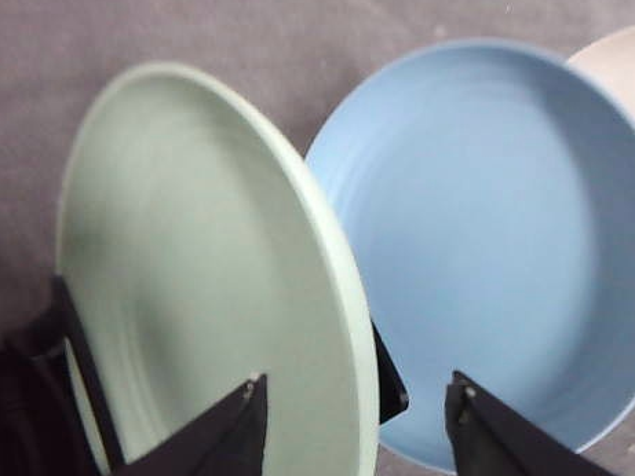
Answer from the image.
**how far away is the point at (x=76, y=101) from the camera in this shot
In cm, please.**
40.5 cm.

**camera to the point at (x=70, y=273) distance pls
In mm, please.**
295 mm.

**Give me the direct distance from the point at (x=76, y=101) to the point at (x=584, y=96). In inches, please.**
11.8 in.

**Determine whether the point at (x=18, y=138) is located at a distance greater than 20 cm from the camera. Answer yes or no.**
Yes.

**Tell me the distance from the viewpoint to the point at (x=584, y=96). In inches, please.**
10.1 in.

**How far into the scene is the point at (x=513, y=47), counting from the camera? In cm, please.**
27.3 cm.

